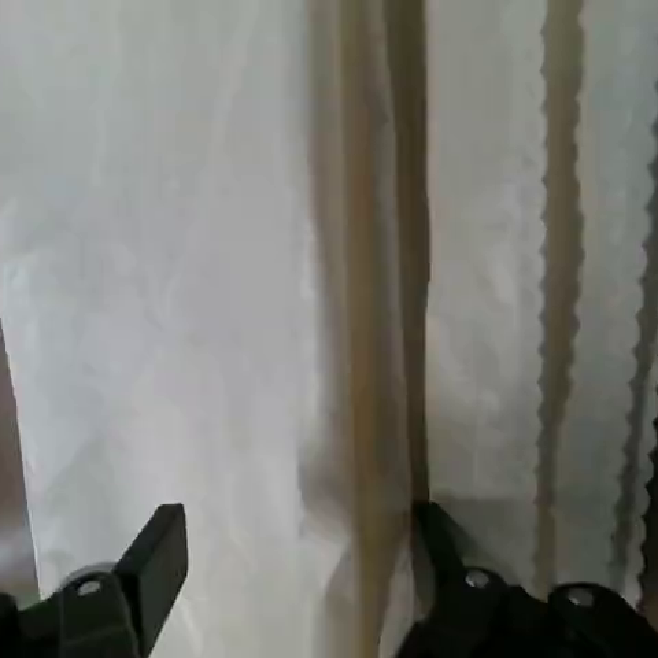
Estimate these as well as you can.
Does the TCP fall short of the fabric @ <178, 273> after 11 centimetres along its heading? No
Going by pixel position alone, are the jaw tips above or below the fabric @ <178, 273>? In the 2D image, the jaw tips are below the fabric @ <178, 273>.
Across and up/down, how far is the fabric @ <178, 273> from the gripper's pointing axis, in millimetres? You'd move 53 millimetres to the left and 71 millimetres up.
